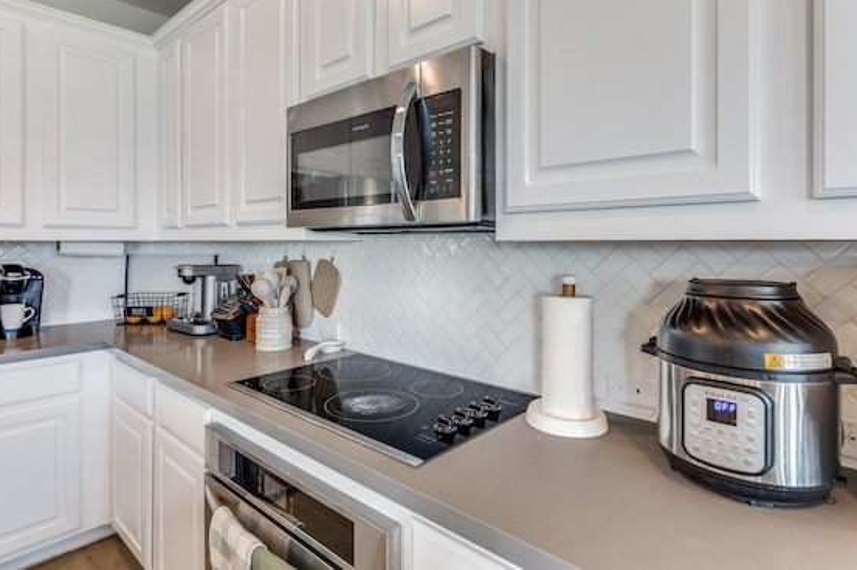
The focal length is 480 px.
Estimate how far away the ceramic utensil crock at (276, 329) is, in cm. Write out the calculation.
Endpoints: (273, 307), (273, 352)
Actual size ≈ 17.1 cm
Size in the image = 352 - 307 = 45 px
Depth = focal length × actual size / size in the image = 480 × 17.1 / 45 = 182.4 cm
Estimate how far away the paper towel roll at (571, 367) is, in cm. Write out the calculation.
Endpoints: (567, 296), (566, 437)
Actual size ≈ 31.1 cm
Size in the image = √((567 - 566)² + (437 - 296)²) = 141 px
Depth = focal length × actual size / size in the image = 480 × 31.1 / 141 = 105.9 cm
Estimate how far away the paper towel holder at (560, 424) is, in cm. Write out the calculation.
Endpoints: (525, 414), (608, 426)
Actual size ≈ 18.6 cm
Size in the image = √((608 - 525)² + (426 - 414)²) = 84 px
Depth = focal length × actual size / size in the image = 480 × 18.6 / 84 = 106.3 cm
